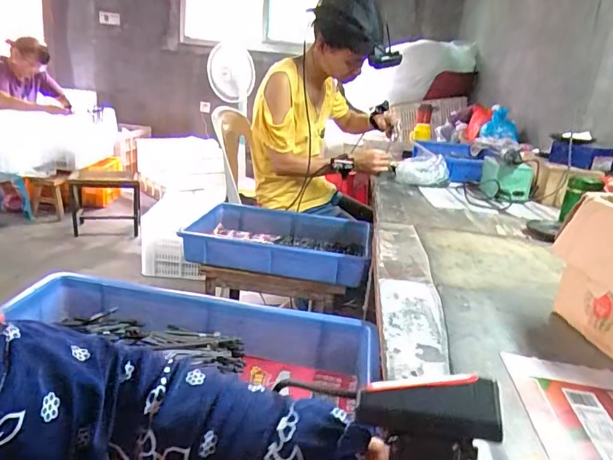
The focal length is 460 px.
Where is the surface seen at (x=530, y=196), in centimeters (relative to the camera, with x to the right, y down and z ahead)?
(59.3, -8.8, 120.8)

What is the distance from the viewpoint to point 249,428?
0.827ft

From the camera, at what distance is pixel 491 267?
0.725 metres

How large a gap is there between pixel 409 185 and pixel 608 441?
952 millimetres

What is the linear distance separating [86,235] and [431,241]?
209.2 centimetres

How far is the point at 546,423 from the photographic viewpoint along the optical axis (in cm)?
38.4

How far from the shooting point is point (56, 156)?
2412mm

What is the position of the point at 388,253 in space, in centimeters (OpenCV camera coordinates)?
(13.3, 3.9, 74.3)

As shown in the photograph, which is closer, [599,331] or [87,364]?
[87,364]

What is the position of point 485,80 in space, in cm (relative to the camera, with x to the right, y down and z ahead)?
(97.3, -81.3, 248.4)

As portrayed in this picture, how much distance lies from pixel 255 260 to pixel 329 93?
660 mm

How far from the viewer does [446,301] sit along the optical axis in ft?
1.925

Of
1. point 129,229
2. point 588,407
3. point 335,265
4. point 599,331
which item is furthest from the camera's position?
point 129,229

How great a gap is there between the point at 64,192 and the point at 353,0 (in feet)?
6.610

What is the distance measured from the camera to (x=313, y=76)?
1479 millimetres

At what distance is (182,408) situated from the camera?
25.7cm

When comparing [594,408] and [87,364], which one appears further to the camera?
[594,408]

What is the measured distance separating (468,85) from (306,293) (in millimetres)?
2004

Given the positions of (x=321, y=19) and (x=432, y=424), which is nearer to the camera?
(x=432, y=424)

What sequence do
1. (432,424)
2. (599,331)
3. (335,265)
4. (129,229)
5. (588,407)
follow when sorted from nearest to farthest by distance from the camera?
(432,424) < (588,407) < (599,331) < (335,265) < (129,229)

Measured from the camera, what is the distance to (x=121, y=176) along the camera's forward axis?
247.4 centimetres

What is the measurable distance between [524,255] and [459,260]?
148 millimetres

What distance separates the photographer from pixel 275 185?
4.594 feet
